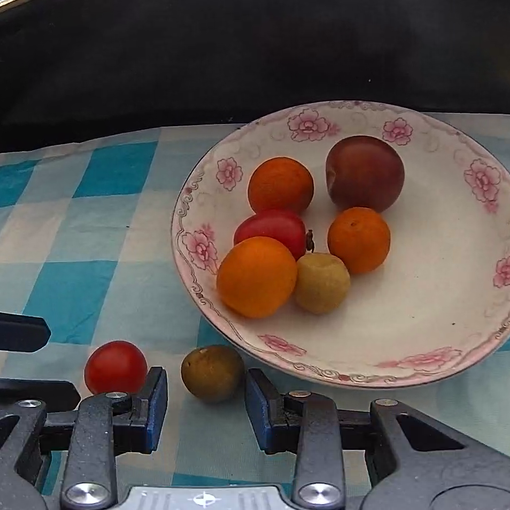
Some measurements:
> The red tomato @ (115, 365) gets reached by a sideways scan starting at the image centre if the scan goes which way, right or left?
left
> If someone behind the camera can't find the greenish-brown fruit @ (211, 372), should I say check to the left or right of the red tomato @ (115, 365)?
right
